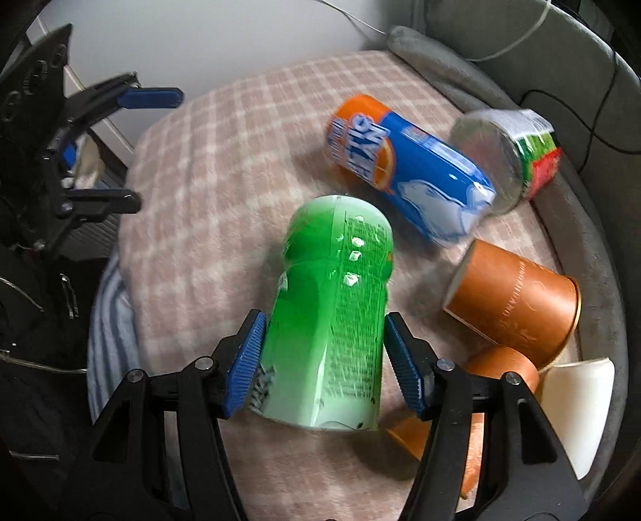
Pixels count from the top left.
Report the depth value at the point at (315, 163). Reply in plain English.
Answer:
From the viewpoint of this photo, the point at (315, 163) is 21.5 centimeters away.
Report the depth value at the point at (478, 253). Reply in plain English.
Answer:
From the viewpoint of this photo, the point at (478, 253) is 12.1 centimeters away.
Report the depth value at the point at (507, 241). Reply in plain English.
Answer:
From the viewpoint of this photo, the point at (507, 241) is 17.3 centimeters away.
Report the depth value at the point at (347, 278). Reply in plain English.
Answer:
From the viewpoint of this photo, the point at (347, 278) is 10.8 centimeters away.
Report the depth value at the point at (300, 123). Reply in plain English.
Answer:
From the viewpoint of this photo, the point at (300, 123) is 23.7 centimeters away.
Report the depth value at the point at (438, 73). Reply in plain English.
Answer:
From the viewpoint of this photo, the point at (438, 73) is 23.4 centimeters away.
